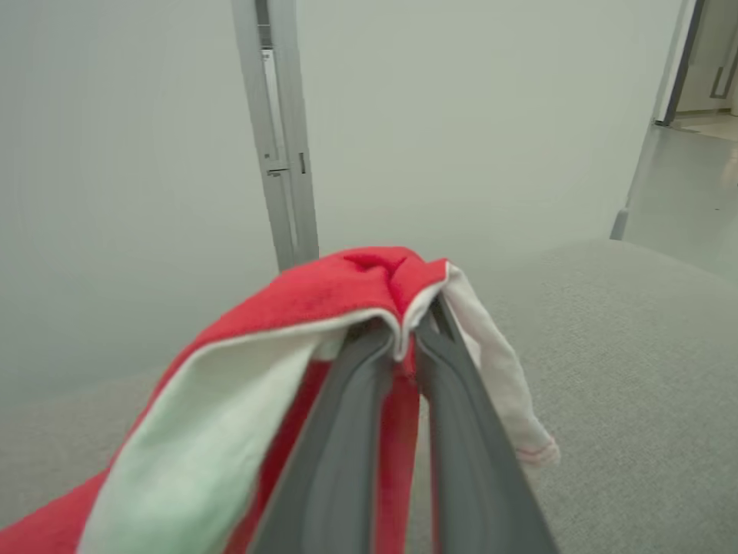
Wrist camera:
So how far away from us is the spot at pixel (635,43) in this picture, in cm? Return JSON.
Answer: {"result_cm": 78.3}
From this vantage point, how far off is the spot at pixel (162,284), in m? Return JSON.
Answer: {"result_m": 0.637}
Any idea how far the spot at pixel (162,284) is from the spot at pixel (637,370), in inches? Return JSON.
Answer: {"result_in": 26.5}
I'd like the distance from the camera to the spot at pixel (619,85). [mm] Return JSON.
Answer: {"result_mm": 817}
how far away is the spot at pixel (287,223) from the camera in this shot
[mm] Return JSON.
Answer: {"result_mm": 676}
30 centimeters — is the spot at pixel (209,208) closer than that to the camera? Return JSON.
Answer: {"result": false}
